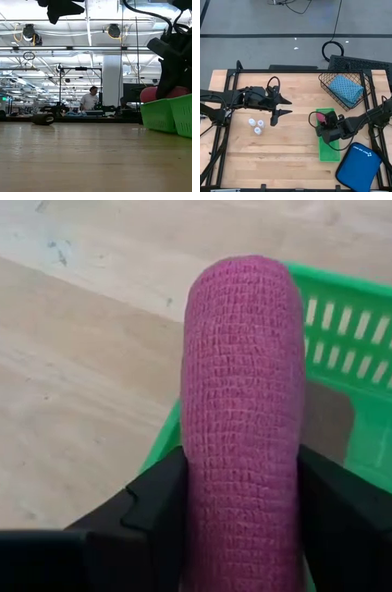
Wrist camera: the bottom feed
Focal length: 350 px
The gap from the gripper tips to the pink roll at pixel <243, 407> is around 3 centimetres.
